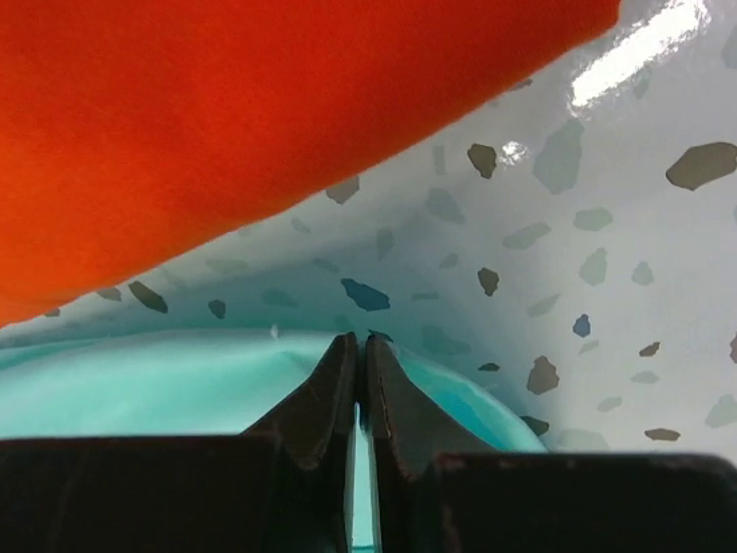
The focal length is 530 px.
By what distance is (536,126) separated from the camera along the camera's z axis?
16.2cm

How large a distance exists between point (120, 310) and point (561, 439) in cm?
21.6

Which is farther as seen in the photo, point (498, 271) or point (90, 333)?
point (90, 333)

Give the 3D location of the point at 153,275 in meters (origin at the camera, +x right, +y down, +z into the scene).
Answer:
(-0.095, 0.000, 0.233)

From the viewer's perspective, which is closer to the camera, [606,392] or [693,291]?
[693,291]

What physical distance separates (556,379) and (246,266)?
138 mm

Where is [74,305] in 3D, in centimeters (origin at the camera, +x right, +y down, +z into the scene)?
(-14.3, 1.4, 25.5)

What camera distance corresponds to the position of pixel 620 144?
0.16 metres

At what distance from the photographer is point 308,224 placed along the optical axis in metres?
0.20

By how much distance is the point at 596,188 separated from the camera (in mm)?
169

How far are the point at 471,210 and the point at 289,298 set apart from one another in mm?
87

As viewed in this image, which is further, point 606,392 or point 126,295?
point 126,295

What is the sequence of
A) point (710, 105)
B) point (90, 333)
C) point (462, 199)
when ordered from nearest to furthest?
point (710, 105)
point (462, 199)
point (90, 333)

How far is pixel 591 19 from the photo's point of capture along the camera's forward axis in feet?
0.44

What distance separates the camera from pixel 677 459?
33 mm

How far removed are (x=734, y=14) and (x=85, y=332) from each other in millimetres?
288

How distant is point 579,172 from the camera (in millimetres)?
167

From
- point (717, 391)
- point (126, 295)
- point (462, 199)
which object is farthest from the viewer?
point (126, 295)

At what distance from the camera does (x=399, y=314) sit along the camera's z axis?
217 millimetres

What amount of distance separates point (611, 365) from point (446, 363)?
0.217 ft

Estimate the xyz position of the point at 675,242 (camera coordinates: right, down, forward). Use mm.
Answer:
(102, -11, 174)

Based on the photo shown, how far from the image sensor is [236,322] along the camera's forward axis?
0.24 meters

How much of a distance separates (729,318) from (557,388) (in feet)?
0.23
